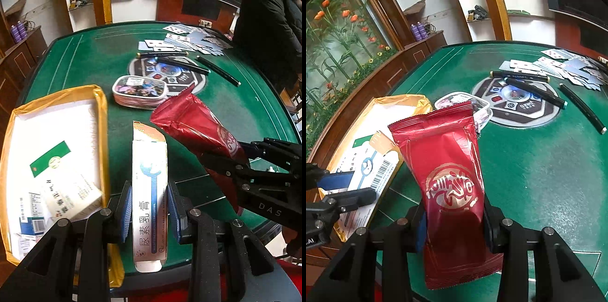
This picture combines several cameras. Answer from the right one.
Report the depth value at pixel 378,109. Answer in mm. A rough figure will do. It's roughly 385 millimeters from the lens.
does the red foil snack packet at pixel 447,172 exceed 46 millimeters in distance from the camera yes
For this image, determine the depth of pixel 511,76. Answer in mm. A rough figure will do. I'd say 296 millimeters.
ok so pixel 500,235 and the yellow-lined box at pixel 401,102, which one is further away from the camera in this shot The yellow-lined box at pixel 401,102 is the more distant one.
Depth of pixel 412,157 from the viewer (mm)? A rough figure will do. Estimated at 118 millimeters.
Please compare pixel 560,66 and pixel 520,153 and say which is nearer to the camera. Pretty sure it's pixel 520,153.
